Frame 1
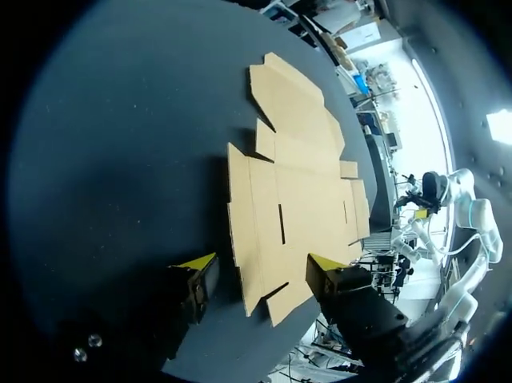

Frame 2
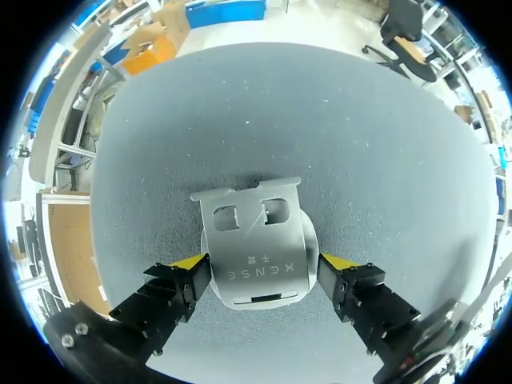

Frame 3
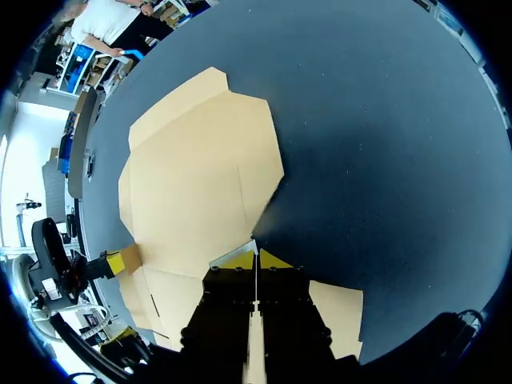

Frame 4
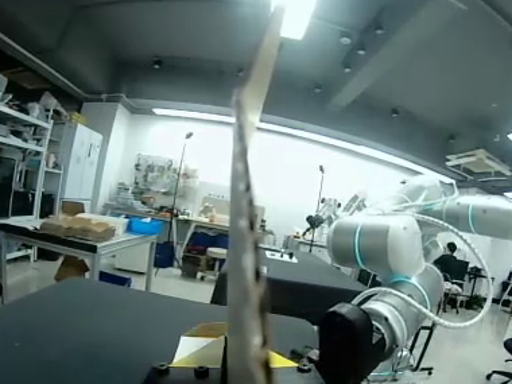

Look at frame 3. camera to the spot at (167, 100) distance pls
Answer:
About 17.7cm
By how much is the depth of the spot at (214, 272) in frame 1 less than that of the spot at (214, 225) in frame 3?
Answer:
4.6cm
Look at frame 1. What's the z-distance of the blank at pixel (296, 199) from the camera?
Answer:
About 20.8cm
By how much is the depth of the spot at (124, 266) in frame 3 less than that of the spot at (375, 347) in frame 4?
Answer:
14.8cm
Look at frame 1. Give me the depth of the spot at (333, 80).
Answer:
About 49.3cm
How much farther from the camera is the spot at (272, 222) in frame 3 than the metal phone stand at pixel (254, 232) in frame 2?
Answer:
2.7cm
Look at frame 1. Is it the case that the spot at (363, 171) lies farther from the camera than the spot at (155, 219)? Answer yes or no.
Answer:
Yes
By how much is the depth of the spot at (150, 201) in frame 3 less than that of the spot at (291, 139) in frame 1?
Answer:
4.1cm
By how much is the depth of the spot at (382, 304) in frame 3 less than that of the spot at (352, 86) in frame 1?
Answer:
124.6cm
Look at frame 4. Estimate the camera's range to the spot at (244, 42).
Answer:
About 353.1cm
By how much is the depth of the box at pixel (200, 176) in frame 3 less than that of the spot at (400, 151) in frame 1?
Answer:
287.0cm
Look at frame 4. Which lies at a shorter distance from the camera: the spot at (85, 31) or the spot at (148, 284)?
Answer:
The spot at (148, 284)
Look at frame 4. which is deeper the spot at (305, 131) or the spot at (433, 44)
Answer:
The spot at (305, 131)
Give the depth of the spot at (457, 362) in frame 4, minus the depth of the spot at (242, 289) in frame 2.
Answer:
178.2cm
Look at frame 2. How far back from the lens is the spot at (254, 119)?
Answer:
About 12.1cm
